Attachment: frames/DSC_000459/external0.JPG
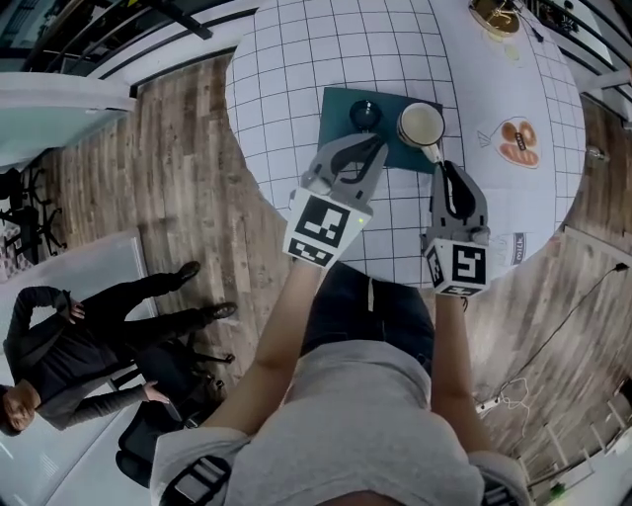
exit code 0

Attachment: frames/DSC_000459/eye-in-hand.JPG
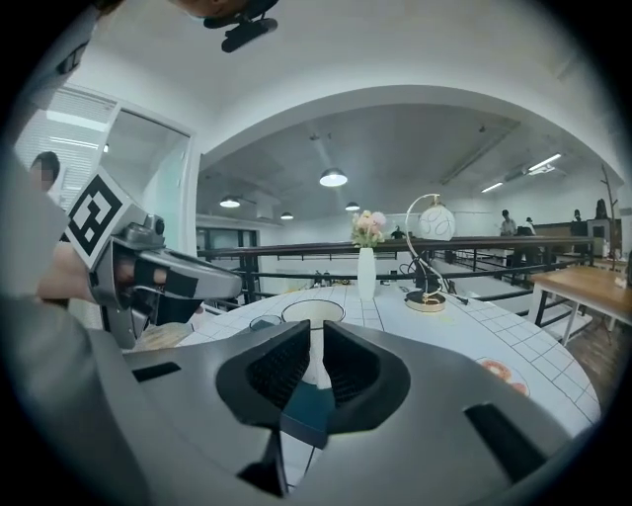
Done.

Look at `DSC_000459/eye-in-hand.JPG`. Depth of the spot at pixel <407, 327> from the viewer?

I'd estimate 0.345 m.

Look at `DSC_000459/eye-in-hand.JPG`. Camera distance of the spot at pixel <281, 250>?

About 1.094 m from the camera.

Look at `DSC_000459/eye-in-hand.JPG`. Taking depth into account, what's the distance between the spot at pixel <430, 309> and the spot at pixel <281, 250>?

They're about 0.954 m apart.

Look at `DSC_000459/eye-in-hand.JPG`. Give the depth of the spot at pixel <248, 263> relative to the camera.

Somewhere near 1.250 m.

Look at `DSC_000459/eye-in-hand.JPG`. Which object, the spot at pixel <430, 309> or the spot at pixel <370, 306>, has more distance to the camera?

It would be the spot at pixel <370, 306>.

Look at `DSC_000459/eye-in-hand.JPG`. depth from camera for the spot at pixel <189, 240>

1.282 m, roughly.

